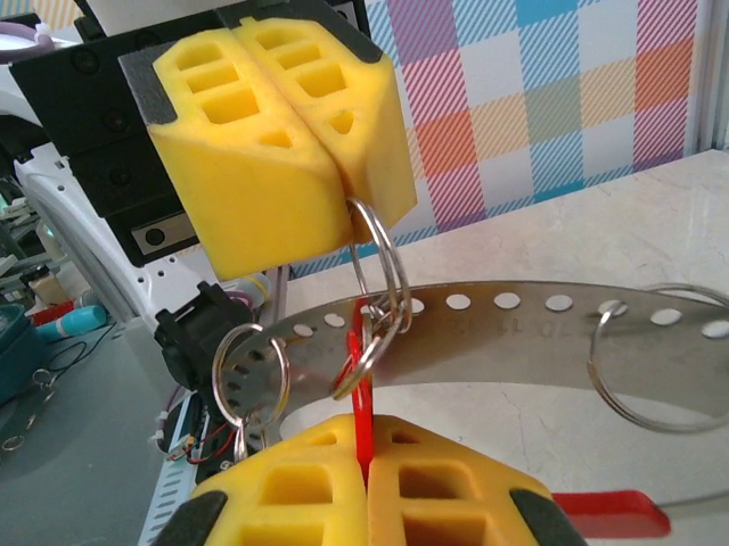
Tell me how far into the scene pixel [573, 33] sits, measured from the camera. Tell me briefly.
Around 65 cm.
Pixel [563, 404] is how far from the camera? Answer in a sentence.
Its depth is about 39 cm.
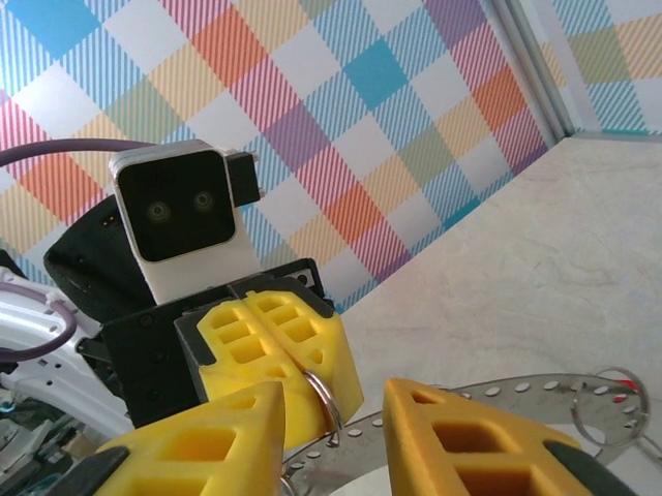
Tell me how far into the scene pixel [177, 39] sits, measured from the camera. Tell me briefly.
Around 62 cm.
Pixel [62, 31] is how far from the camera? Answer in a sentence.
Its depth is about 59 cm.
